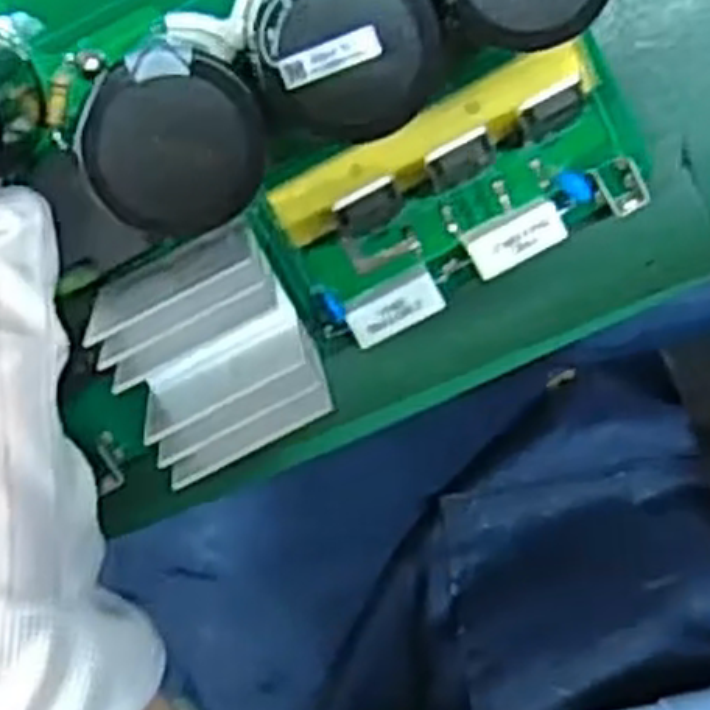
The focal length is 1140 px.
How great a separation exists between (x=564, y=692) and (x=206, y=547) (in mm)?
136

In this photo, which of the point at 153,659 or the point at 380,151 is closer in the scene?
the point at 380,151

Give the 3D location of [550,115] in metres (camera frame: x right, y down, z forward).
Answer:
(0.041, -0.051, 0.237)

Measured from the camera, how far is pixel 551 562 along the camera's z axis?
397 millimetres

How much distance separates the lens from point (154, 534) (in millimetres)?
425

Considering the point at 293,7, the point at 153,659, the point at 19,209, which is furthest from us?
the point at 153,659

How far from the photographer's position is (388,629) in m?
0.416

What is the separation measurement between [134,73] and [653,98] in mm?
135

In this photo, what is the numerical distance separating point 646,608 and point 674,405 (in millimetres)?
80

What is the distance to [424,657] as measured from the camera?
0.411m

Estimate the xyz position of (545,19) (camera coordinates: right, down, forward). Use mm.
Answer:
(35, -61, 201)

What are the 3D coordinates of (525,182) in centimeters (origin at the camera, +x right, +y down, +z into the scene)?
(4.0, -4.1, 26.6)

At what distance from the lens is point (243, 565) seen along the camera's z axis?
42.2 centimetres

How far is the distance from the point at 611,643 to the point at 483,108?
0.190m

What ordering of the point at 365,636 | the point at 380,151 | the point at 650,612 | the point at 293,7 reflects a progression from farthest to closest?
1. the point at 365,636
2. the point at 650,612
3. the point at 380,151
4. the point at 293,7

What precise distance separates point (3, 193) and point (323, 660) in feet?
0.849

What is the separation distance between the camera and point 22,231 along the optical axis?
22.6 centimetres

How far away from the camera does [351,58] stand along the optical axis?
0.201 meters

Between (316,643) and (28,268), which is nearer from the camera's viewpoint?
(28,268)

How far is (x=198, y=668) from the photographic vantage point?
0.465 meters

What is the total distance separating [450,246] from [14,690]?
0.459ft

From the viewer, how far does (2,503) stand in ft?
0.759

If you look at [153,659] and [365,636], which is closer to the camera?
[153,659]
